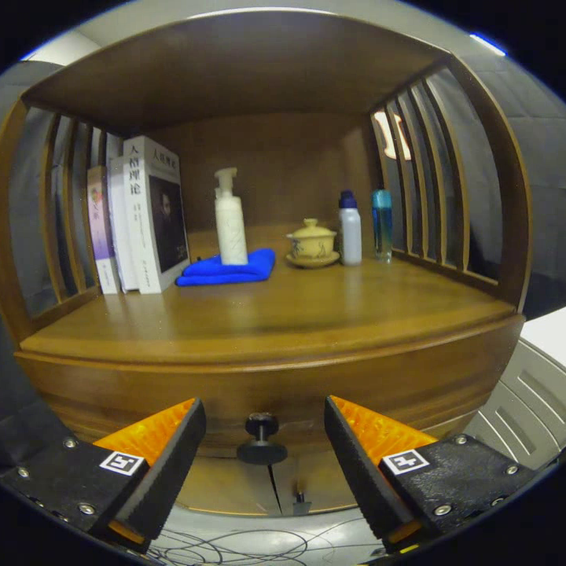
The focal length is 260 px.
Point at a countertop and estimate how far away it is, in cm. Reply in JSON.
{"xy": [264, 314], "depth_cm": 24.5}
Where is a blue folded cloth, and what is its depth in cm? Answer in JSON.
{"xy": [227, 269], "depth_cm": 36.4}
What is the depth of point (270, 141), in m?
0.430
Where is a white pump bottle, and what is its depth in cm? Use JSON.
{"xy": [230, 221], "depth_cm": 38.1}
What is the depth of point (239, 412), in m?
0.178
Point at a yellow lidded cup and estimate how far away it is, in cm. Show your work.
Pixel: (312, 243)
Endpoints: (290, 243), (334, 243)
Span in pixels = 334 - 290 = 44 px
Physical span ≈ 7.0 cm
Distance from the camera = focal length · physical span / span in pixels = 260 · 7.0 / 44 = 41.4 cm
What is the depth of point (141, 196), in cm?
30.4
